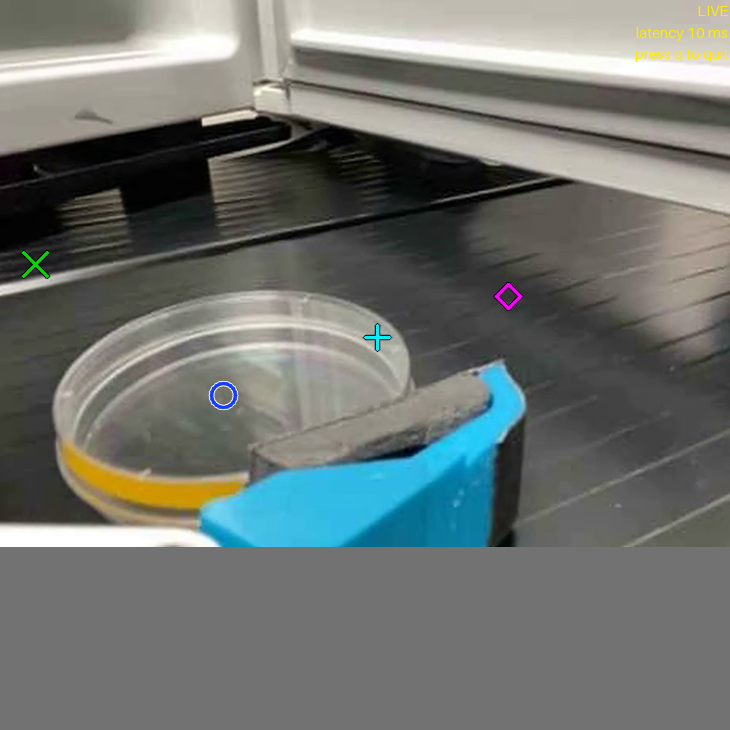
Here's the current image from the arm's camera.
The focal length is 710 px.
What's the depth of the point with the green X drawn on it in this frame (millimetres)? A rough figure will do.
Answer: 330 millimeters.
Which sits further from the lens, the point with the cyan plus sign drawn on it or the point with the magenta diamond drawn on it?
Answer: The point with the magenta diamond drawn on it.
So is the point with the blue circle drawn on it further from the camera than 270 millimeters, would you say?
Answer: No.
